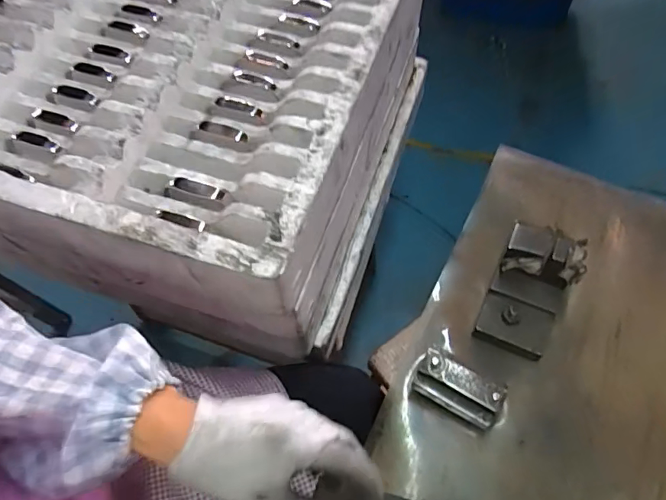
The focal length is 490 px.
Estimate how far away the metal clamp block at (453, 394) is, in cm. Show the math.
Opposite edges: (416, 366), (501, 413)
Physical span ≈ 8.2 cm
Span in pixels = √((501 - 416)² + (413 - 366)²) = 97 px
Distance = focal length × physical span / span in pixels = 490 × 8.2 / 97 = 41.4 cm
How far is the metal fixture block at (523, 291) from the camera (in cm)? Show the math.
Opposite edges: (558, 230), (508, 349)
Physical span ≈ 11.7 cm
Span in pixels = √((558 - 508)² + (349 - 230)²) = 129 px
Distance = focal length × physical span / span in pixels = 490 × 11.7 / 129 = 44.4 cm
